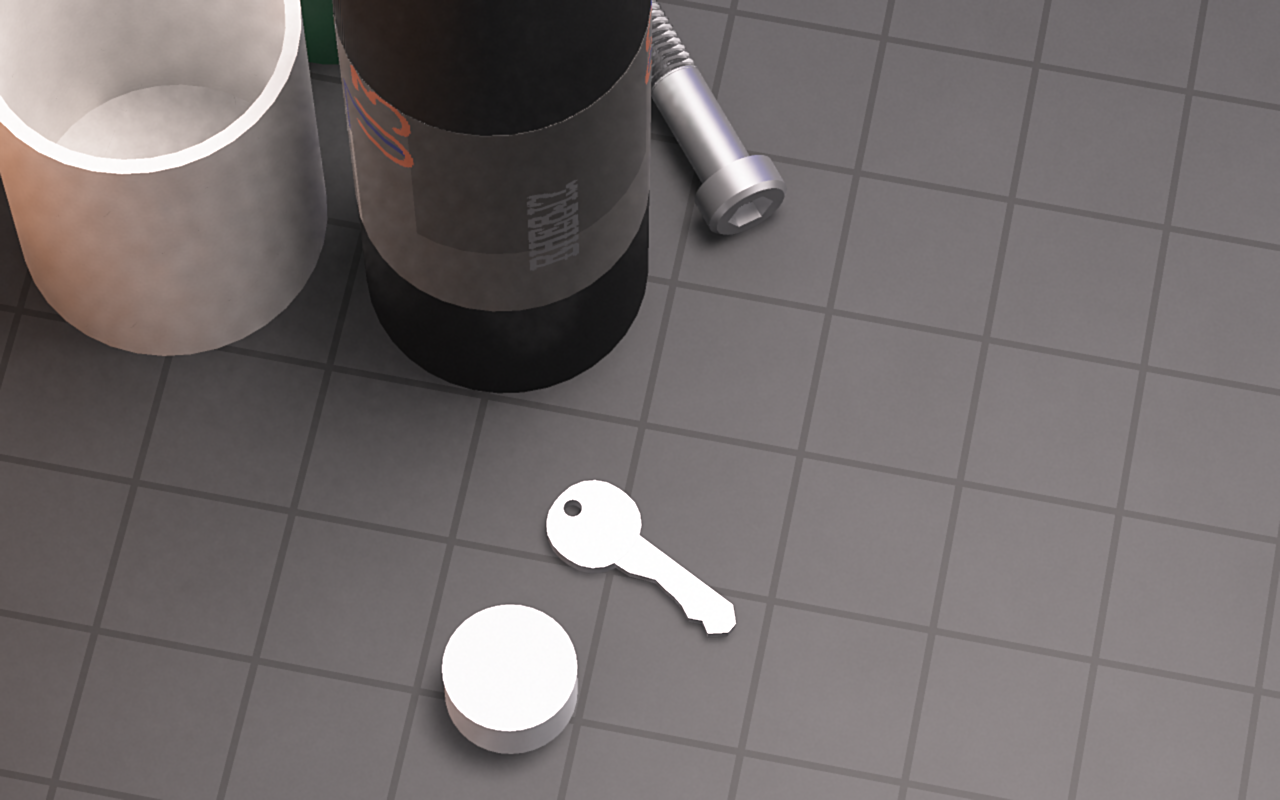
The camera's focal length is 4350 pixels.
<question>How long would a straight line from the key @ (628, 552) to point (928, 586) be?</question>
<answer>approx. 62 mm</answer>
<question>Taking depth into account, what's the distance between point (63, 719) and the cap @ (510, 679)?</question>
<answer>approx. 92 mm</answer>
<question>What depth does the camera see point (928, 586) at?</question>
<answer>approx. 893 mm</answer>
